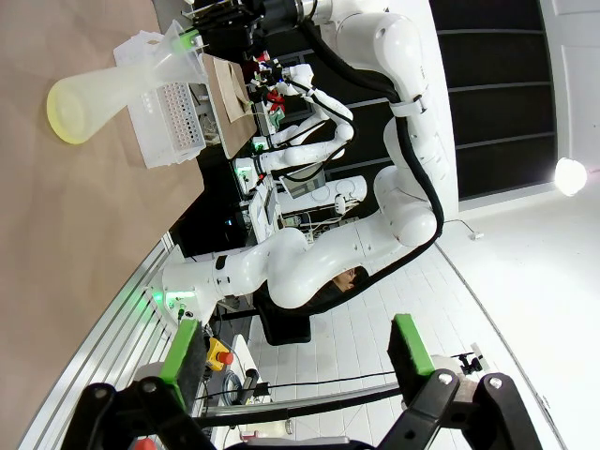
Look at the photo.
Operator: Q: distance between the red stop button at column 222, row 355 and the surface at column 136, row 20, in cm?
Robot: 94 cm.
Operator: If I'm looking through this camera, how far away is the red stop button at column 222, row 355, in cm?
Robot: 93 cm.
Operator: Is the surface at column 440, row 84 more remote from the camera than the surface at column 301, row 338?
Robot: Yes.
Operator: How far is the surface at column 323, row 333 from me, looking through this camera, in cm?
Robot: 320 cm.
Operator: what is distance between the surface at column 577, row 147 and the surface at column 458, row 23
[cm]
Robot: 260 cm.
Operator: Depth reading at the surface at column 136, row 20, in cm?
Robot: 64 cm.
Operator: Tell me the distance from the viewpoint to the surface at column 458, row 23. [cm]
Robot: 369 cm.
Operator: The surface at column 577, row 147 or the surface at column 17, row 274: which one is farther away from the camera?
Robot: The surface at column 577, row 147.
